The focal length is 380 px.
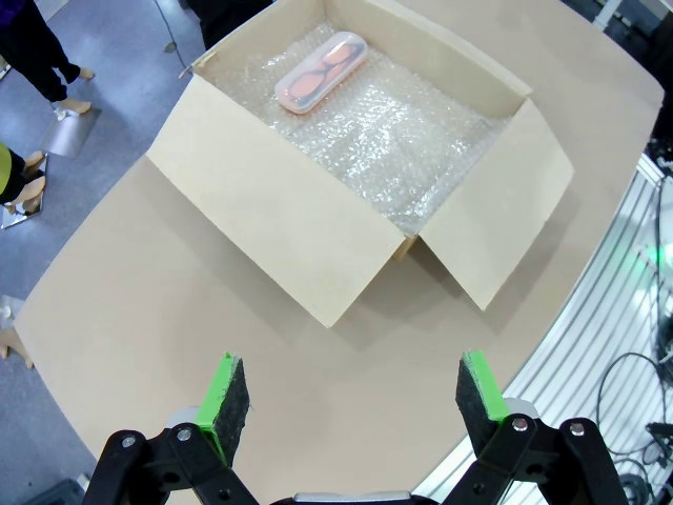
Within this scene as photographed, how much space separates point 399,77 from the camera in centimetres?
52.4

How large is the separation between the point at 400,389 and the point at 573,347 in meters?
0.369

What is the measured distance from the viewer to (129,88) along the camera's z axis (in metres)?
1.758

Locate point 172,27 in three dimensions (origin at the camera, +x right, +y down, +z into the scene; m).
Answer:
(-0.983, -1.389, 1.856)

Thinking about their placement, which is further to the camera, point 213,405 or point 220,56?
point 220,56

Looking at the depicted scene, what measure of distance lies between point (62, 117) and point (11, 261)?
87.8 cm

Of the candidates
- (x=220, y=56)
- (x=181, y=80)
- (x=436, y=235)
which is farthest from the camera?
(x=181, y=80)

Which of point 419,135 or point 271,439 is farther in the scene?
point 419,135

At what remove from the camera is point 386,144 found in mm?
497

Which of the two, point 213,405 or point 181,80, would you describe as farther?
point 181,80

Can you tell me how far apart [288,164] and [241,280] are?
6.39 inches

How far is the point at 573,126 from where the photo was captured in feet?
1.674

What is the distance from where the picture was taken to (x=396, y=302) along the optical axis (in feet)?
1.501

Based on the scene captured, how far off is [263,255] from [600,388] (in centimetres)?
63.0

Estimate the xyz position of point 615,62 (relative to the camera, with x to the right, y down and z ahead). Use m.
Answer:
(0.568, -0.397, 0.548)

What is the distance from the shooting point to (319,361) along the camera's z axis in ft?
1.457

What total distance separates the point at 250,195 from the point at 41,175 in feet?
6.475

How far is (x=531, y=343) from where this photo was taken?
0.438 metres

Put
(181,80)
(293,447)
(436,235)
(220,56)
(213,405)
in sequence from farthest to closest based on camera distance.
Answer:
(181,80)
(220,56)
(293,447)
(436,235)
(213,405)

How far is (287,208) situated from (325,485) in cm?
33.2

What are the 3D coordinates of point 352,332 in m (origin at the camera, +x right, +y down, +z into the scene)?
(0.020, 0.090, 0.451)

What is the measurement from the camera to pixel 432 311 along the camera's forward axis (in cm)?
45.3

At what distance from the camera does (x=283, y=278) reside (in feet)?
1.343
